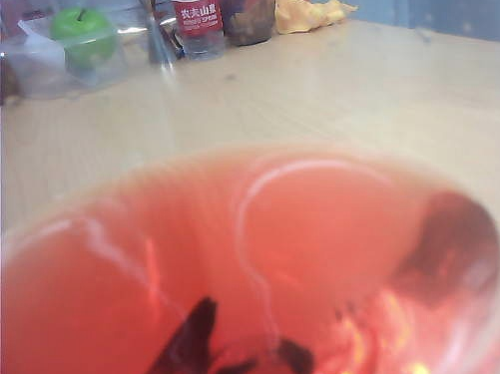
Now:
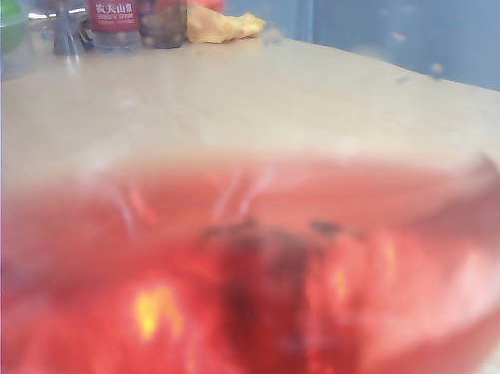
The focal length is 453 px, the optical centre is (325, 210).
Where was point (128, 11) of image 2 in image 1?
[212, 12]
